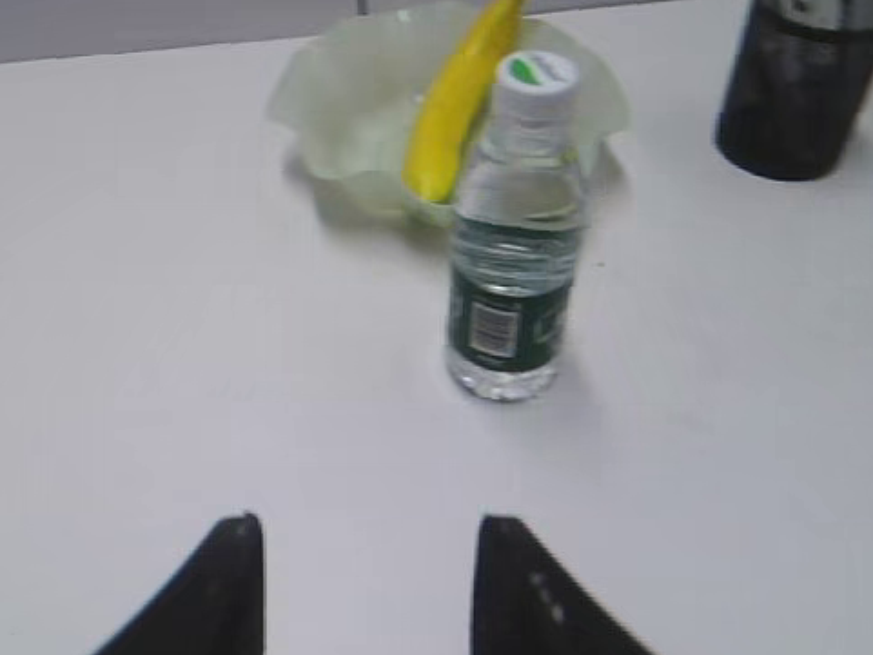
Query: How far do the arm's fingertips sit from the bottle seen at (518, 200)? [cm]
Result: About 27.5 cm.
